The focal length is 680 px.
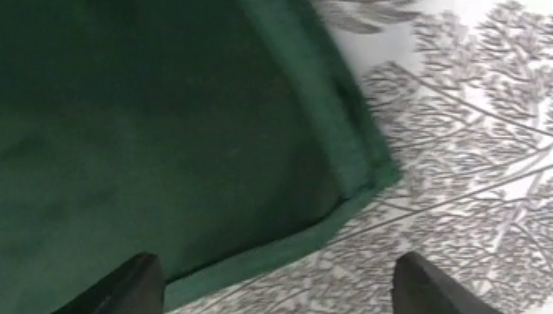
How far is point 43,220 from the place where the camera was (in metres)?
0.165

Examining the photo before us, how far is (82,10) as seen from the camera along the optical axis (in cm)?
14.2

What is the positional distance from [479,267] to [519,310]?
0.079ft

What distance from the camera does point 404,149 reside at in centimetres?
17.2

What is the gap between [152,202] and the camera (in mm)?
167

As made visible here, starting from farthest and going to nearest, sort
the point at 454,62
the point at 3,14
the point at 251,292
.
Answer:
the point at 251,292 > the point at 454,62 > the point at 3,14

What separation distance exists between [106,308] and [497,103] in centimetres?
10.8

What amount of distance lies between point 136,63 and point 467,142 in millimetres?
84

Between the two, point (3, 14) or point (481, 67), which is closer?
point (3, 14)

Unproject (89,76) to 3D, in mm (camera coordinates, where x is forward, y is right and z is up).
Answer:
(149, -41, 17)

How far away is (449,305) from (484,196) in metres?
0.080

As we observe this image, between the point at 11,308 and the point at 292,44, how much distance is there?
0.101m

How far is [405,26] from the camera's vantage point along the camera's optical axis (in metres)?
0.155

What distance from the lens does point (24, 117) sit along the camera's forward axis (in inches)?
5.99

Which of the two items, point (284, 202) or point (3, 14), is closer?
point (3, 14)

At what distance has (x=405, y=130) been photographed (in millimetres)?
169

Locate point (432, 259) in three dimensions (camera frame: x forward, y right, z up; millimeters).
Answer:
(191, 44, -29)

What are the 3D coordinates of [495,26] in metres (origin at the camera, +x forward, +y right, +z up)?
(0.158, 0.050, 0.030)

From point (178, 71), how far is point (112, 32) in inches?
0.64

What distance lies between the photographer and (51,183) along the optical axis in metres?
0.161

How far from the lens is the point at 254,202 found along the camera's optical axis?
17.1 cm

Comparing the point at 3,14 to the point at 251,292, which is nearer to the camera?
the point at 3,14

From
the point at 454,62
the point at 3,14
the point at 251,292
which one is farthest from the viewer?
the point at 251,292
